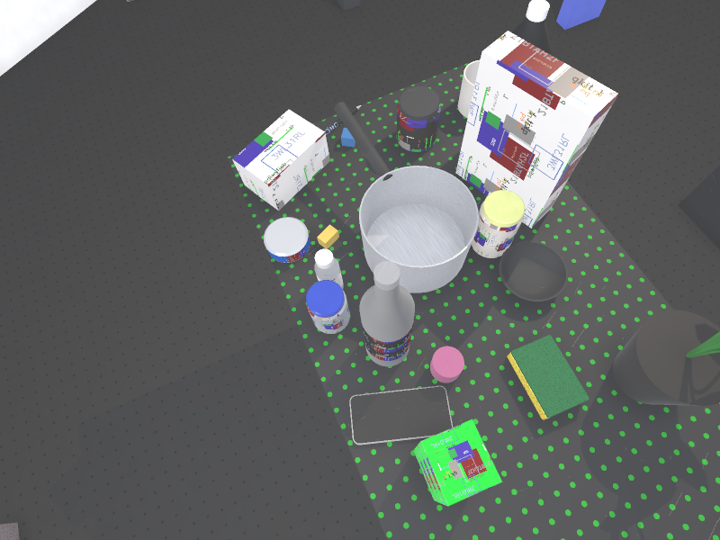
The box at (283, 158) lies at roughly 86.1cm from the camera.
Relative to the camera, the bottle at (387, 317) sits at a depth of 58.2cm.
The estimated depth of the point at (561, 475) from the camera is 68.8cm.
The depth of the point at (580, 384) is 71.1cm.
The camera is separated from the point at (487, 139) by 79.1cm.
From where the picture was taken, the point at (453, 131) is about 97.9cm away.
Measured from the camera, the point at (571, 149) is 66.8cm away.
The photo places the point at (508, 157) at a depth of 78.1cm.
